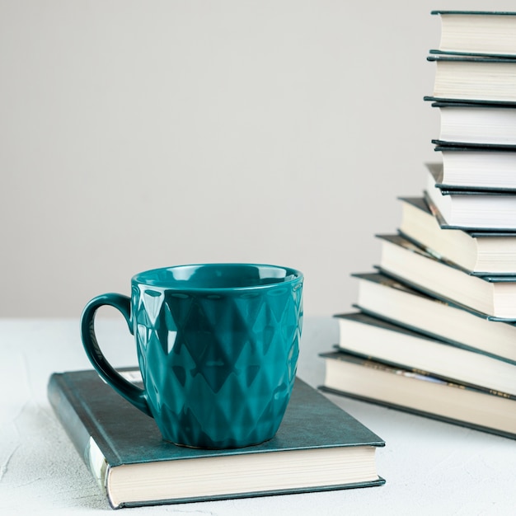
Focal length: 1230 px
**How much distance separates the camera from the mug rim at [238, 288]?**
roughly 647 millimeters

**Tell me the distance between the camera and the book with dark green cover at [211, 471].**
roughly 649 millimeters

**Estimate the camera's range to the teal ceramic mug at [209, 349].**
roughly 647 millimeters

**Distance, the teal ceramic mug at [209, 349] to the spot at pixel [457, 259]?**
roughly 229 millimeters

